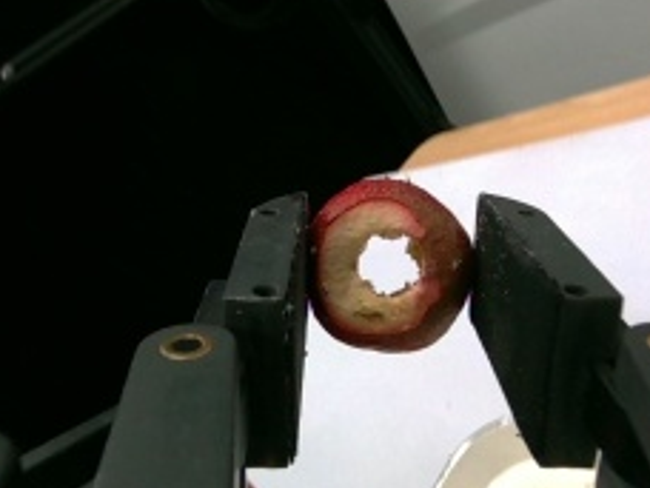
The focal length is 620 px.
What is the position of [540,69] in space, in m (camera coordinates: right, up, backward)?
(0.619, 0.499, -1.736)

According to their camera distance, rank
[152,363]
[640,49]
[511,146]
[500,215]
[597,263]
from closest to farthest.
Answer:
[152,363]
[500,215]
[597,263]
[511,146]
[640,49]

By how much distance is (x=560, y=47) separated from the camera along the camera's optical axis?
1653 mm

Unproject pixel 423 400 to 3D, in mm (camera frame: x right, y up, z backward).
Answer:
(52, -82, -329)

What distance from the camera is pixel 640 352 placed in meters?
0.07

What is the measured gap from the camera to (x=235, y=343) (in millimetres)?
72

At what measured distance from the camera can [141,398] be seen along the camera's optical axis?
2.45 inches

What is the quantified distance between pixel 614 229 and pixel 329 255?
0.29m

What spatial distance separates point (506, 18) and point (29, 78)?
1.24 meters

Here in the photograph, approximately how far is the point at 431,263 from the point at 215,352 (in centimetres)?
3.1

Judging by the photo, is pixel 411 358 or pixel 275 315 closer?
pixel 275 315

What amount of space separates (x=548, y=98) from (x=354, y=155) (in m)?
0.59

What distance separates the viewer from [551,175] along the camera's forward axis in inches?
16.50

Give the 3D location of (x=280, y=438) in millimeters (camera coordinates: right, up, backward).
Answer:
(-5, -24, -78)

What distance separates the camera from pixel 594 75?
5.393 ft

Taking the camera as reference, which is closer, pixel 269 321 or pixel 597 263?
pixel 269 321

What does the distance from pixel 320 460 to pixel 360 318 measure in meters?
0.28

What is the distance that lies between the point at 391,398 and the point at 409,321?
276 millimetres

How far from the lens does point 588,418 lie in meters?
0.07

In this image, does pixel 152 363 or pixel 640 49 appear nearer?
pixel 152 363

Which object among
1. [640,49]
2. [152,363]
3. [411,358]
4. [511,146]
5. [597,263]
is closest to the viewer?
[152,363]

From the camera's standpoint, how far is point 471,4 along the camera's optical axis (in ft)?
5.73

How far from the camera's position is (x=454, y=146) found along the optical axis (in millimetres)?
603
